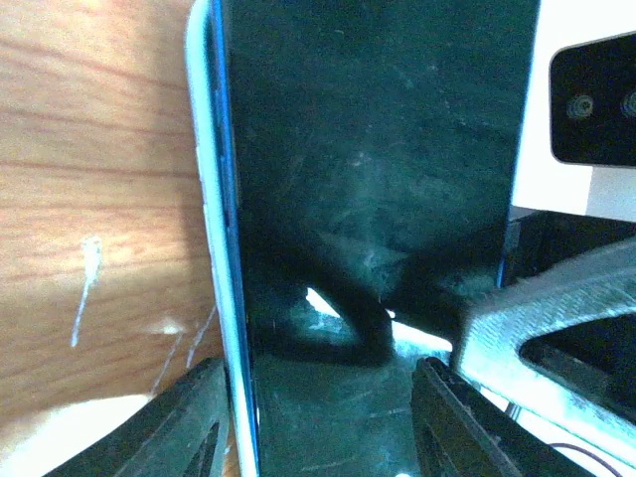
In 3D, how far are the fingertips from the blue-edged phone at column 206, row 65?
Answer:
7.5 cm
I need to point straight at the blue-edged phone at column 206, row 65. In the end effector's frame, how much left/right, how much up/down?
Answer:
2.3 cm left, 7.1 cm up
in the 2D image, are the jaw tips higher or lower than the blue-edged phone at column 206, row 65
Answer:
lower
